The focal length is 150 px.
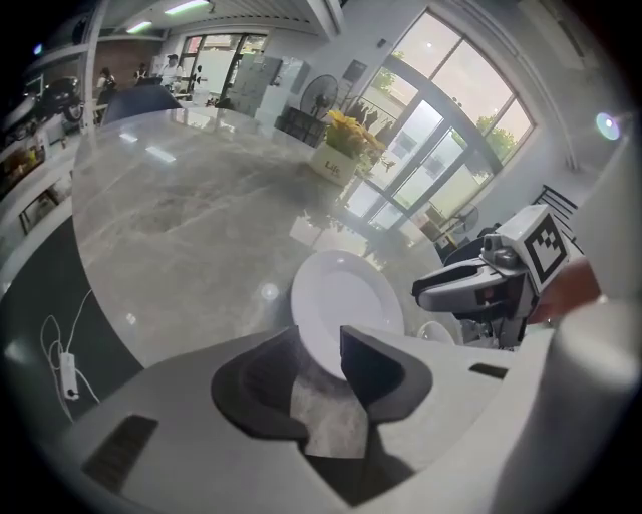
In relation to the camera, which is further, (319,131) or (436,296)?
(319,131)

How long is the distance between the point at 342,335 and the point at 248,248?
12.6cm

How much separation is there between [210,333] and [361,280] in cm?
18.5

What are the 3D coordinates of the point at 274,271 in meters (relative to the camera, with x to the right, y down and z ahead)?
(-0.045, 0.019, 0.152)

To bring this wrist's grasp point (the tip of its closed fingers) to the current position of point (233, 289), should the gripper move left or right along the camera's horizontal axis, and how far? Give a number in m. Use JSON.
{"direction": "left", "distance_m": 0.083}

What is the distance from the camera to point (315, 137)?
284.2 cm

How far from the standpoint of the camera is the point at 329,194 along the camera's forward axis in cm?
32.8

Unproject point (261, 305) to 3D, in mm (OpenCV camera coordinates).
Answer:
(-51, 47, 126)

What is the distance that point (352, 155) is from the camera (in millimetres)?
324

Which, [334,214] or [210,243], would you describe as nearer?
[210,243]

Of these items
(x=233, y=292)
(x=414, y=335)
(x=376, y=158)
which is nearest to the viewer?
(x=233, y=292)

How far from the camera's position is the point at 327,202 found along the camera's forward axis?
29.8cm

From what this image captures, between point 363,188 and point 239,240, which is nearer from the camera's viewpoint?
point 239,240

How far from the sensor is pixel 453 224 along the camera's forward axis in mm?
3008

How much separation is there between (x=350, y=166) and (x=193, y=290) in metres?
0.400

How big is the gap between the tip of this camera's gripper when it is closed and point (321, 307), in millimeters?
43

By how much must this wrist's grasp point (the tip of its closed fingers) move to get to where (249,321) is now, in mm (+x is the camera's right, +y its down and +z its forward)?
(-65, 4, 2)

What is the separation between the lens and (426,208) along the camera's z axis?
10.612 feet

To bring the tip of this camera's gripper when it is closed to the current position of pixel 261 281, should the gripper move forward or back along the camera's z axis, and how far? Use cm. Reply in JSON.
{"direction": "forward", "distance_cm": 2.9}

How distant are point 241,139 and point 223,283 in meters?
0.410

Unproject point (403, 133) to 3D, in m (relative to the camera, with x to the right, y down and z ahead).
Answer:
(1.940, -2.711, 2.567)

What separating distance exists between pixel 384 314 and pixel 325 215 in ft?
0.615

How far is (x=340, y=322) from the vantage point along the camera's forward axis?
5.93 inches

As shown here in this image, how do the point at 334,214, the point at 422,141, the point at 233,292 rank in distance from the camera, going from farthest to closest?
the point at 422,141, the point at 334,214, the point at 233,292

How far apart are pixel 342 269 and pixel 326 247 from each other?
3.9cm

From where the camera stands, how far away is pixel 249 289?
129mm

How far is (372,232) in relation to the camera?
312mm
